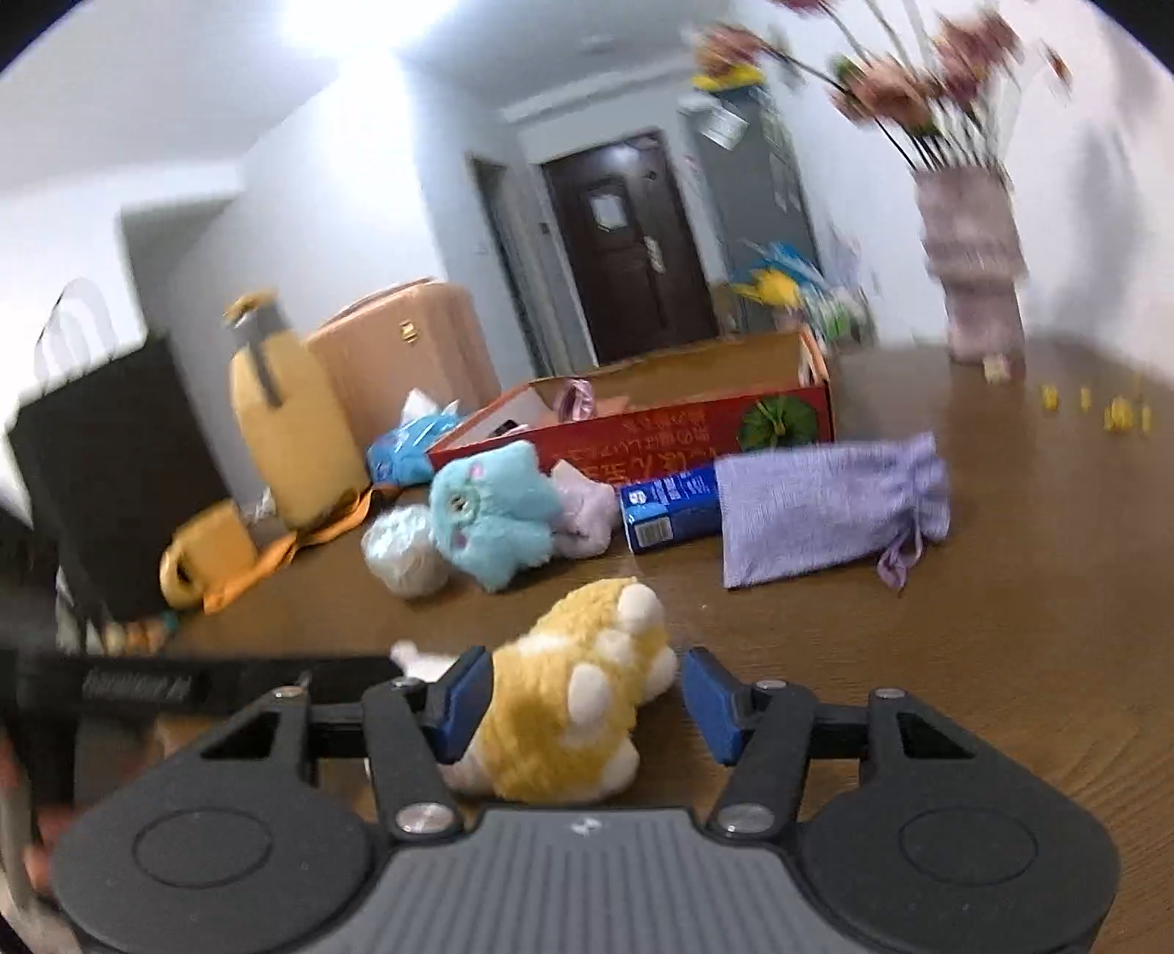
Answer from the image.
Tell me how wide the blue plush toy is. approx. 8.4 cm
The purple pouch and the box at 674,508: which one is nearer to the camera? the purple pouch
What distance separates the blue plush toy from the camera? approx. 33.6 cm
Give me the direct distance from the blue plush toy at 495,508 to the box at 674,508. approx. 11.0 cm
